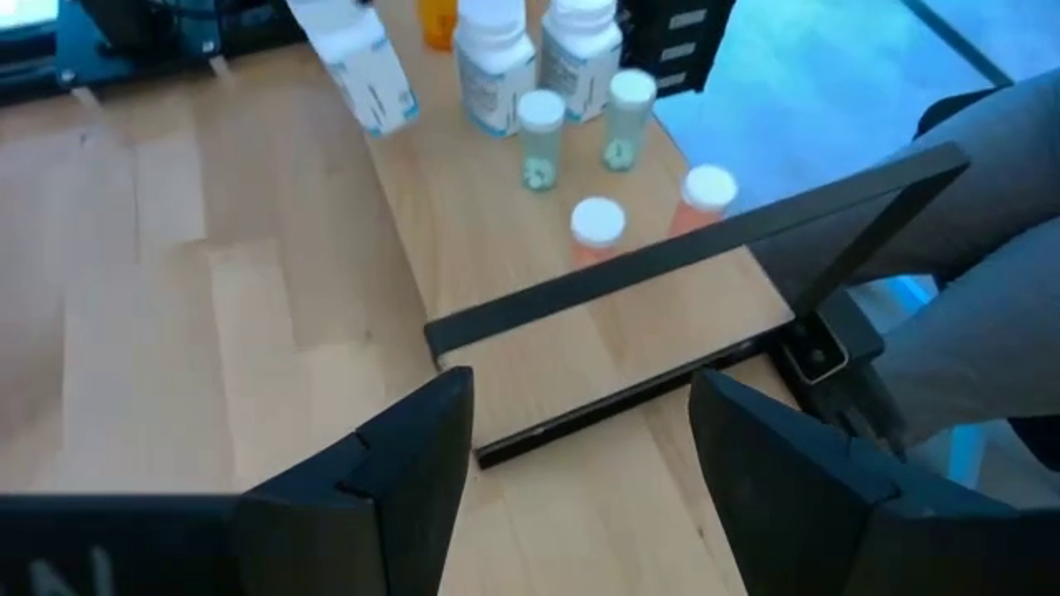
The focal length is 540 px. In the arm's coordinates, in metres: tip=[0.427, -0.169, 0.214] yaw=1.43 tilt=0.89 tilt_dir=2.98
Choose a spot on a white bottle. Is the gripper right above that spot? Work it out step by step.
White bottle: at (583, 33)
Spot straight below the gripper: (547, 541)
Error right in the image ≈ 0.022 m
Error up in the image ≈ 0.264 m
Image right, in the arm's axes = (cos(yaw), sin(yaw)) = (cos(1.43), sin(1.43)) = (0.140, 0.990)
Image up, in the arm's axes = (-sin(yaw), cos(yaw)) = (-0.990, 0.140)
Move = error right × image right + error up × image up = 0.022 × (0.140, 0.990) + 0.264 × (-0.990, 0.140) = (-0.258, 0.059) m
New position = tip + move = (0.427, -0.169) + (-0.258, 0.059) = (0.169, -0.110) m
Distance to move = √((-0.258)² + 0.059²) = 0.265 m
Lined up (within 0.02 m)? 0.265 ≥ 0.02, so no
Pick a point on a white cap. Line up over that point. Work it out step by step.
White cap: at (598, 216)
Spot straight below the gripper: (547, 541)
Error right in the image ≈ 0.023 m
Error up in the image ≈ 0.134 m
Image right, in the arm's axes = (cos(yaw), sin(yaw)) = (cos(1.43), sin(1.43)) = (0.140, 0.990)
Image up, in the arm's axes = (-sin(yaw), cos(yaw)) = (-0.990, 0.140)
Move = error right × image right + error up × image up = 0.023 × (0.140, 0.990) + 0.134 × (-0.990, 0.140) = (-0.129, 0.042) m
New position = tip + move = (0.427, -0.169) + (-0.129, 0.042) = (0.298, -0.127) m
Distance to move = √((-0.129)² + 0.042²) = 0.136 m
Lined up before the move (within 0.02 m)? 0.136 ≥ 0.02, so no
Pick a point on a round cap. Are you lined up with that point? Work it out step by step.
Round cap: at (542, 108)
Spot straight below the gripper: (547, 541)
Error right in the image ≈ -0.003 m
Error up in the image ≈ 0.208 m
Image right, in the arm's axes = (cos(yaw), sin(yaw)) = (cos(1.43), sin(1.43)) = (0.140, 0.990)
Image up, in the arm's axes = (-sin(yaw), cos(yaw)) = (-0.990, 0.140)
Move = error right × image right + error up × image up = -0.003 × (0.140, 0.990) + 0.208 × (-0.990, 0.140) = (-0.206, 0.026) m
New position = tip + move = (0.427, -0.169) + (-0.206, 0.026) = (0.221, -0.143) m
Distance to move = √((-0.206)² + 0.026²) = 0.208 m
Lined up (within 0.02 m)? 0.208 ≥ 0.02, so no
